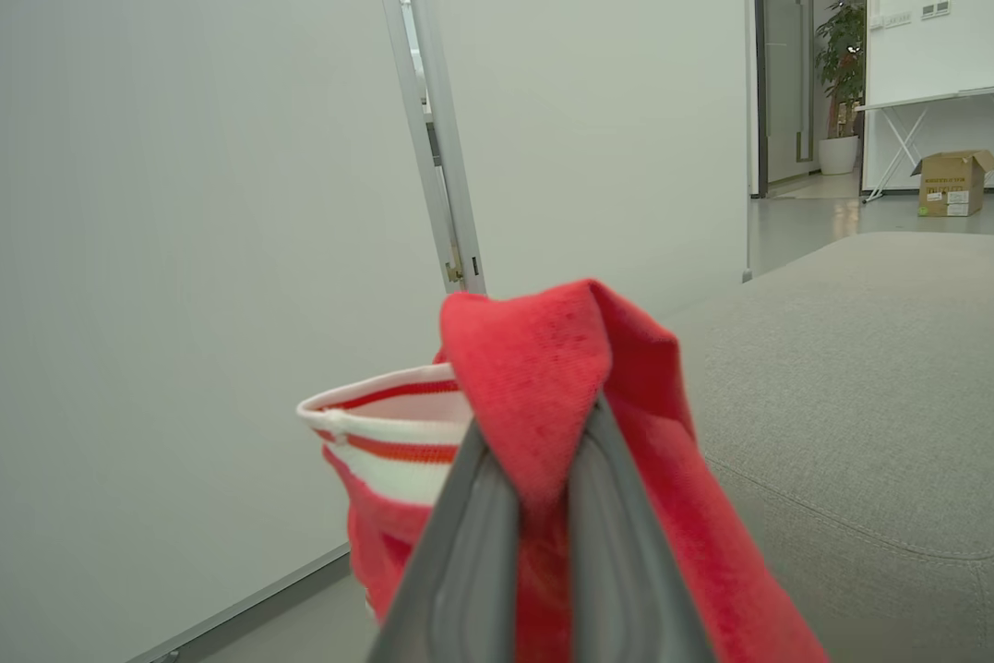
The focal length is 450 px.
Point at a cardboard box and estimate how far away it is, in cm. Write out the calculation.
Location: (952, 181)
Edge pixels: (920, 181), (984, 184)
Size in the image = sqrt((984 - 920)^2 + (184 - 181)^2) = 64 px
Physical size ≈ 36.5 cm
Distance from the camera = focal length * physical size / size in the image = 450 * 36.5 / 64 = 256.6 cm
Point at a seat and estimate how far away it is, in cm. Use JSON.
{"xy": [906, 367], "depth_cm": 51.3}
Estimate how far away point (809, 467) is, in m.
0.426
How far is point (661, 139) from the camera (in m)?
1.073
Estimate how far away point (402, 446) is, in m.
0.122
